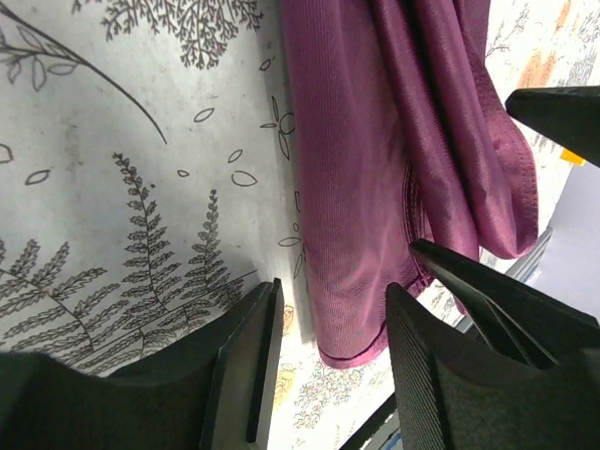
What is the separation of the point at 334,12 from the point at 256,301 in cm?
7.8

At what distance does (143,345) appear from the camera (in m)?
0.120

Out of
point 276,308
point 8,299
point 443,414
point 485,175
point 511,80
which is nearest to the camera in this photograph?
point 443,414

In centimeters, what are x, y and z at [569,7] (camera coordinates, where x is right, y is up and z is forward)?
(18.7, 15.1, 28.6)

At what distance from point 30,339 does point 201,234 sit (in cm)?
4.5

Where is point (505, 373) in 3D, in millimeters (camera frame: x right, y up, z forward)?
(34, -25, 68)

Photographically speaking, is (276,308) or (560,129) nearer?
(276,308)

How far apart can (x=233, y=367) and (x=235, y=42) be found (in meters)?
0.073

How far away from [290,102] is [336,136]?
16mm

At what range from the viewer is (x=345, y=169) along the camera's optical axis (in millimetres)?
131

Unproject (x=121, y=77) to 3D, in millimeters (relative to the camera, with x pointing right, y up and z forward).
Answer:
(-34, 29, 87)

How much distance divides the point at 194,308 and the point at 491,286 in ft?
0.305

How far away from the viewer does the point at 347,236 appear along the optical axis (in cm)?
14.4

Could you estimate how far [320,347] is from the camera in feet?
0.594

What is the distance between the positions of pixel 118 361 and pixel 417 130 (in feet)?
0.385

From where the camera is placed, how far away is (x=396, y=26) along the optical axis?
0.127 m

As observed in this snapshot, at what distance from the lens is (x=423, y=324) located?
9.8 centimetres

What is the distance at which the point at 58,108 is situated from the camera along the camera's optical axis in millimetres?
82

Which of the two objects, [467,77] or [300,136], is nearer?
[300,136]

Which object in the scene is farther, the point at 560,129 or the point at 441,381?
the point at 560,129

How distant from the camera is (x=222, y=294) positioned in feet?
0.446

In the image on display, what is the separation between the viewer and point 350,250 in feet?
0.487

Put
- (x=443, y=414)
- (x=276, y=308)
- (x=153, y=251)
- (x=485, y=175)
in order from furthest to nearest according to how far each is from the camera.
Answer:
(x=485, y=175) → (x=276, y=308) → (x=153, y=251) → (x=443, y=414)
